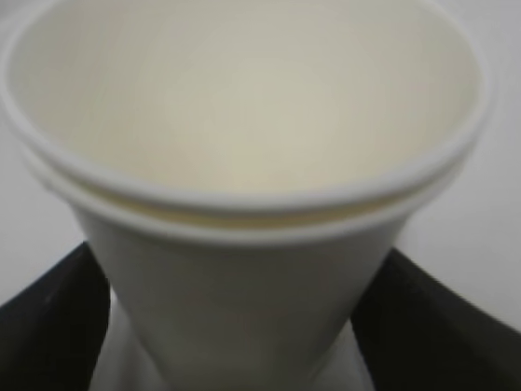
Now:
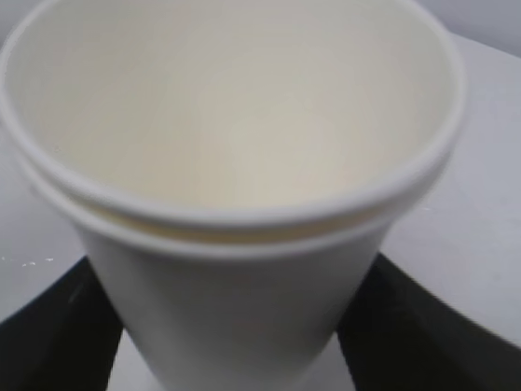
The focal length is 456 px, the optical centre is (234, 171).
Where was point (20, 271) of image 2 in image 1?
out of view
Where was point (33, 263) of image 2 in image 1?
out of view
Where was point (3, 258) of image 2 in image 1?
out of view
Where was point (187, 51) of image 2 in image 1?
out of view
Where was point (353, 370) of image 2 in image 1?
on the gripper
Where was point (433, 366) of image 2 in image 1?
on the gripper
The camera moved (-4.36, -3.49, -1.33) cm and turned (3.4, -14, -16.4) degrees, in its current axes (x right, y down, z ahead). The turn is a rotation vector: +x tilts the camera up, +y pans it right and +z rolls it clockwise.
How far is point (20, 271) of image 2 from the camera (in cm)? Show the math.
Match in image 1: out of view, so can't triangulate
Depth by eye ≈ 18.2 cm
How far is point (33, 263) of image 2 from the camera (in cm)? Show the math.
Match in image 1: out of view, so can't triangulate
Depth by eye ≈ 18.5 cm
